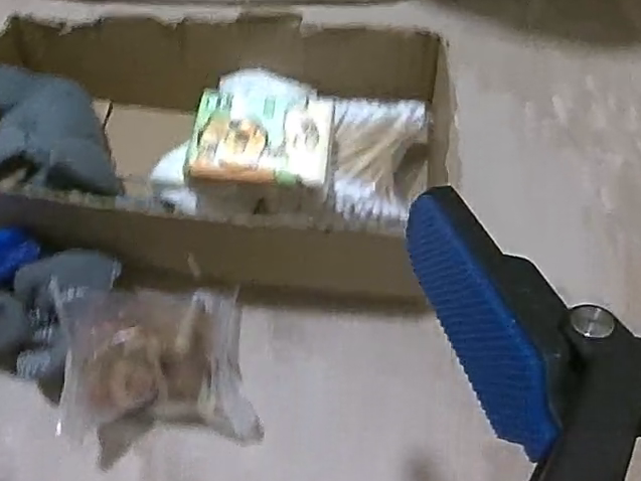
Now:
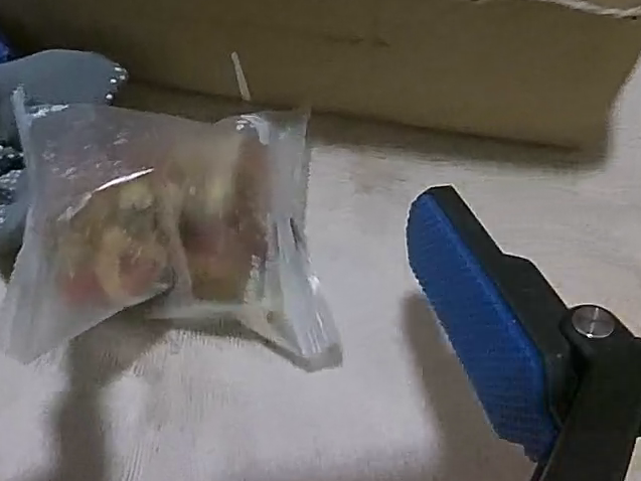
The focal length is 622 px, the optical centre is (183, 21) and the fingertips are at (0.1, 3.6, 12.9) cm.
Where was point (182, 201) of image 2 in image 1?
[160, 346]
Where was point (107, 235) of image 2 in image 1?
[116, 367]
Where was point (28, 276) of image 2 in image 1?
[70, 394]
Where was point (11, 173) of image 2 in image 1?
[48, 326]
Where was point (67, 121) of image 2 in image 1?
[88, 302]
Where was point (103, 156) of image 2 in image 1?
[112, 322]
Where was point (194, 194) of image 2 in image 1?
[167, 342]
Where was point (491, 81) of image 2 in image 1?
[350, 269]
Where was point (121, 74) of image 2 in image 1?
[118, 268]
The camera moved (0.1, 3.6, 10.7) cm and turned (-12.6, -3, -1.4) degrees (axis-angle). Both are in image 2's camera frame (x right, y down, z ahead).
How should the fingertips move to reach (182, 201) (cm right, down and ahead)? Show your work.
Same point in image 1: (160, 346)
Lens distortion: too large to triangulate
Depth by eye ≈ 14.4 cm
Right of the camera = (x − centre x) × depth ÷ focal length = (182 − 183) × 14.4 ÷ 622 = 0.0 cm
Down from the camera = (y − centre y) × depth ÷ focal length = (201 − 21) × 14.4 ÷ 622 = 4.2 cm
Offset = (right, down, depth) − fingertips = (0.0, 4.2, 14.4) − (0.1, 3.6, 12.9) = (-0.1, 0.6, 1.5) cm
Would closing now pinch that exact spot? maybe
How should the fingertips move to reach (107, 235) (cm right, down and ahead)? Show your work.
Same point in image 1: (116, 367)
Lens distortion: too large to triangulate
Depth by eye ≈ 14.1 cm
Right of the camera ≈ -1.8 cm
Down from the camera ≈ 5.1 cm
Offset = (right, down, depth) − fingertips = (-1.8, 5.1, 14.1) − (0.1, 3.6, 12.9) = (-1.9, 1.5, 1.2) cm
Would closing now pinch that exact spot? maybe
